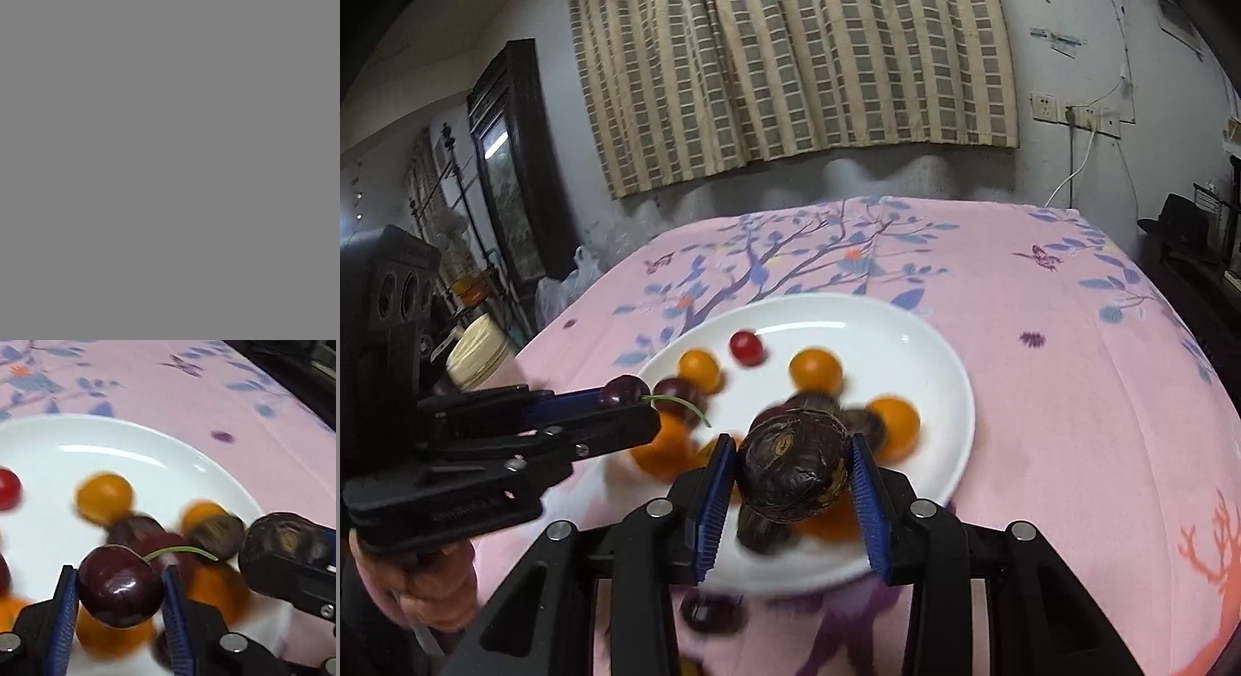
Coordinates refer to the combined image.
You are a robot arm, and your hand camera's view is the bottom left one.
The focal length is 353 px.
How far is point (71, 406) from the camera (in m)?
0.377
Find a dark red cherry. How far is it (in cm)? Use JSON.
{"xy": [121, 586], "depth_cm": 11.3}
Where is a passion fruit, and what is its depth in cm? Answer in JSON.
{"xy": [287, 549], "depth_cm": 13.8}
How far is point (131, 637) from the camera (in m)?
0.169
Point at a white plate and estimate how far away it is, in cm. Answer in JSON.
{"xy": [67, 452], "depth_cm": 29.2}
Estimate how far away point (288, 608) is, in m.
0.193
